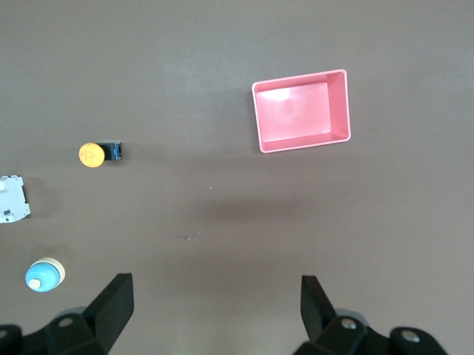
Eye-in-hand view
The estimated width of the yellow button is 4.0 cm.
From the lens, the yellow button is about 44.4 cm away.
